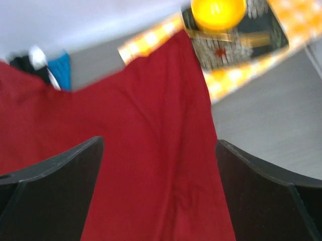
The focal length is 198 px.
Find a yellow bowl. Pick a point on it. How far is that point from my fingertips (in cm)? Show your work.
Where the fingertips would meet: at (158, 144), depth ≈ 14.9 cm
Yellow bowl: at (218, 11), depth ≈ 42.7 cm
Ahead = object depth − fingertip depth = 42.7 − 14.9 = 27.8 cm
Right of the fingertips ≈ 12.6 cm
Down from the fingertips ≈ -25.7 cm
Straight-line distance = √(ahead² + right² + down²) = √(27.8² + 12.6² + (-25.7)²) = 39.9 cm
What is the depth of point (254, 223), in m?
0.09
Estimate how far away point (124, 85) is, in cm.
46.4
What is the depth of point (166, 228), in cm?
37.0
